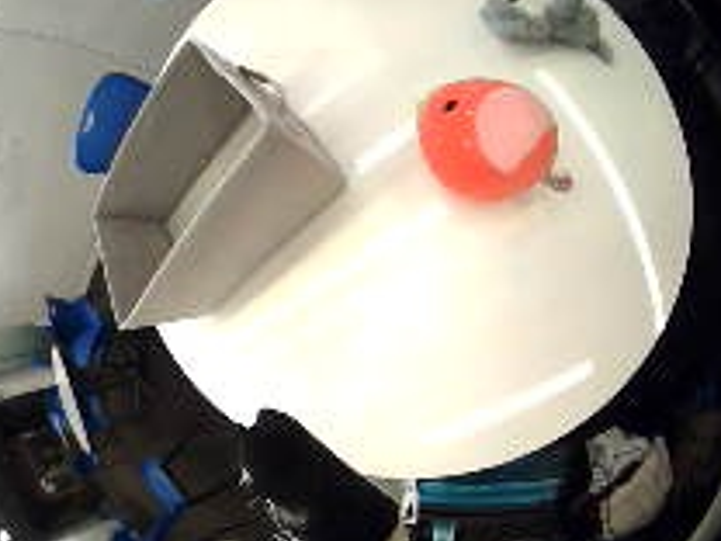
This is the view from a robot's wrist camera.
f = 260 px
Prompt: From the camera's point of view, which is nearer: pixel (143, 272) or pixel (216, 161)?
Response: pixel (143, 272)

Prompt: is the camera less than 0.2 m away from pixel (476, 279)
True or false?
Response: false

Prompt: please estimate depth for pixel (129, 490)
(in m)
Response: 2.275

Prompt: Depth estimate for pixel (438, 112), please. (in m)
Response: 0.201

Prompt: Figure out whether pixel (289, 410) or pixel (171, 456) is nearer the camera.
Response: pixel (289, 410)

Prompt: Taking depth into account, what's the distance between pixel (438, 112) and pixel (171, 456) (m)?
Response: 2.190

